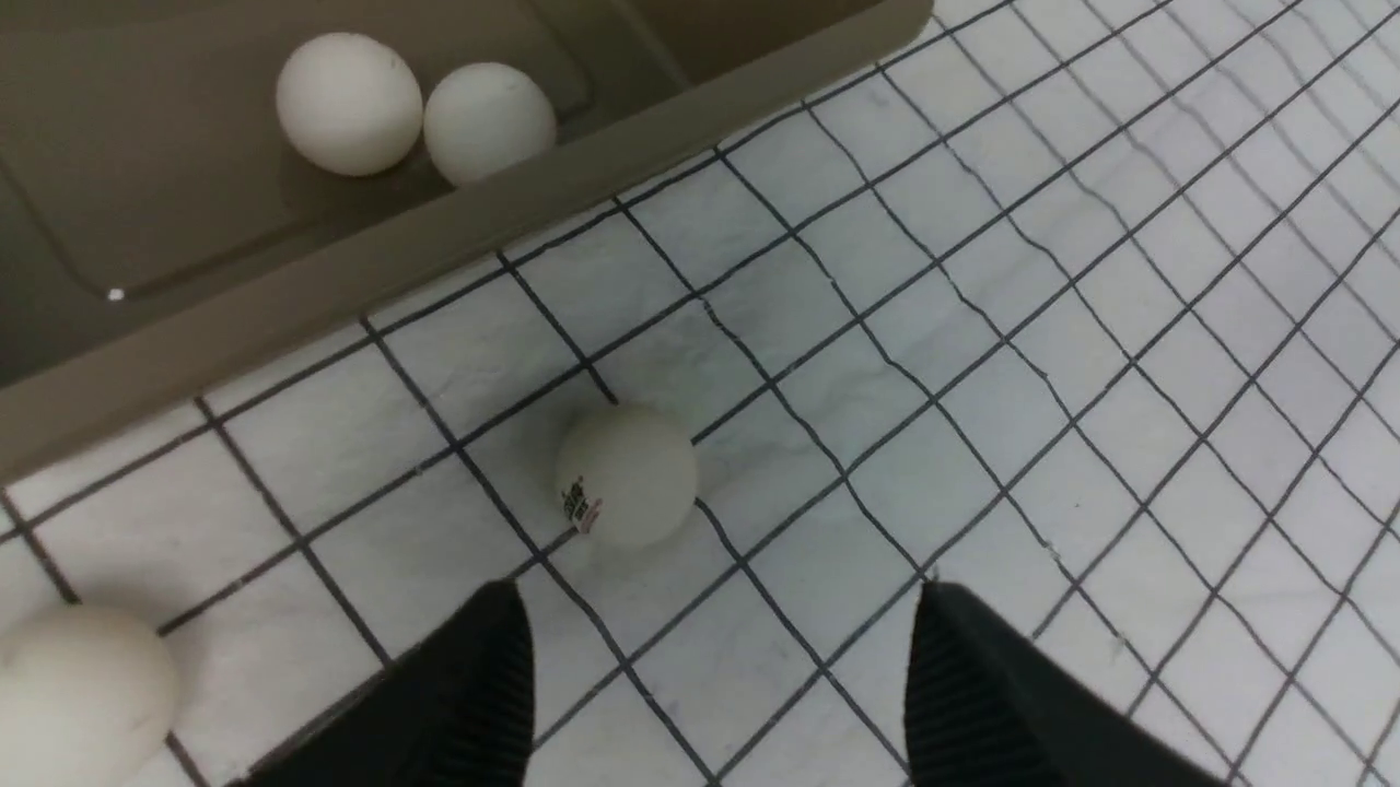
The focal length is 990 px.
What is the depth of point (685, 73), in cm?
36.5
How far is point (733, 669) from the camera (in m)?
0.301
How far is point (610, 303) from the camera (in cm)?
34.1
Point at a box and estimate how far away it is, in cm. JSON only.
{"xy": [197, 253], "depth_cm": 28.6}
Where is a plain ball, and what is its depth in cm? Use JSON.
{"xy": [347, 85], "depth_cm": 28.1}
